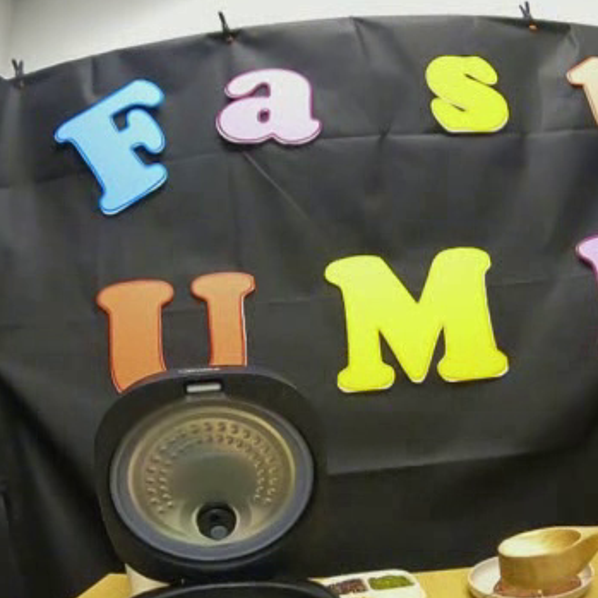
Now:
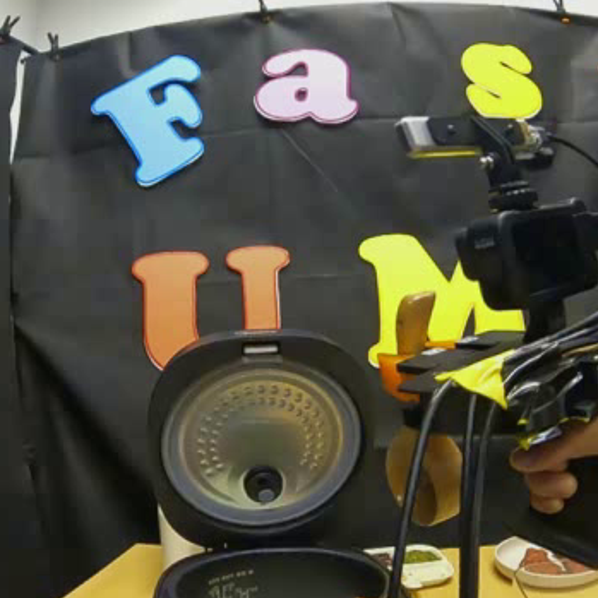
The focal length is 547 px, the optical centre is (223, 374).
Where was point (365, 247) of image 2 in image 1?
[331, 270]
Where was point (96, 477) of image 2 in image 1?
[68, 506]
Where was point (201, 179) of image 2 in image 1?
[165, 205]
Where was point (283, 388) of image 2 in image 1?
[230, 424]
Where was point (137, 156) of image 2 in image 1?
[101, 184]
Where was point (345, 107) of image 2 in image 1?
[308, 127]
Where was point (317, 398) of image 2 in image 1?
[266, 434]
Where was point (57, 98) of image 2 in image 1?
[21, 126]
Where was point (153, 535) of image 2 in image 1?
[118, 566]
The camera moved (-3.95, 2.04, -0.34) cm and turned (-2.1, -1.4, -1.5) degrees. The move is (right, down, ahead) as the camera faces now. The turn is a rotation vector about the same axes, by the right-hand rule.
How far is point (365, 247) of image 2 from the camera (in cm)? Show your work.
Match in image 1: (331, 270)
Lens distortion: too large to triangulate
Depth ~ 104.7 cm
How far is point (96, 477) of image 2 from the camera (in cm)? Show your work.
Match in image 1: (68, 506)
Lens distortion: too large to triangulate
Depth ~ 109.8 cm
